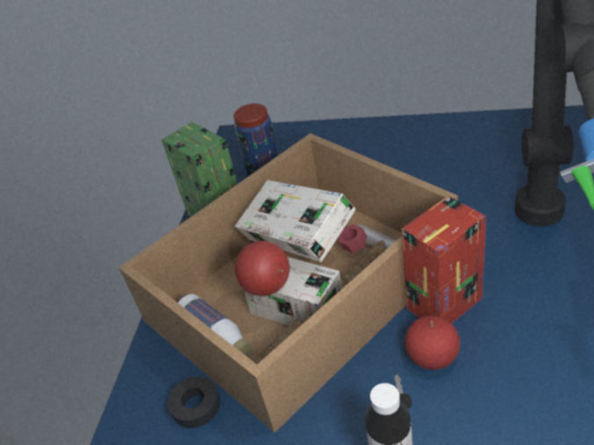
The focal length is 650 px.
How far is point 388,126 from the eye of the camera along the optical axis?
1311 millimetres

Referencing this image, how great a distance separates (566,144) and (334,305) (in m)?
0.424

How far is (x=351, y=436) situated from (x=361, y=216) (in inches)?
16.25

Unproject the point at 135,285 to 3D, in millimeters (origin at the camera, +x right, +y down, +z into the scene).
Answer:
(-229, 90, 923)

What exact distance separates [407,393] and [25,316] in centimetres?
161.7

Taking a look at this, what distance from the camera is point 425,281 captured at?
2.842ft

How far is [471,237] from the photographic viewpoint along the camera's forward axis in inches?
33.13

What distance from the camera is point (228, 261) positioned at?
3.540 ft

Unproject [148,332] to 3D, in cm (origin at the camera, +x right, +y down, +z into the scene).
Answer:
(-22.7, 16.9, 99.4)

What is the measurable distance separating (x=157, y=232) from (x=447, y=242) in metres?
1.647

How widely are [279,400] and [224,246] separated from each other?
12.69 inches

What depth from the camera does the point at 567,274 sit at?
3.126 ft

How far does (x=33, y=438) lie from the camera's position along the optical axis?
174.0 cm

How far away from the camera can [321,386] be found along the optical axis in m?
0.871

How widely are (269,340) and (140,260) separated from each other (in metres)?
0.219

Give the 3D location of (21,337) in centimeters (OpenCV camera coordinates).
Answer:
(-86.0, 36.0, 202.7)

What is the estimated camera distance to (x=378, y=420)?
2.272 ft

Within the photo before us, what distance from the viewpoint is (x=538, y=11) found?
0.879 m
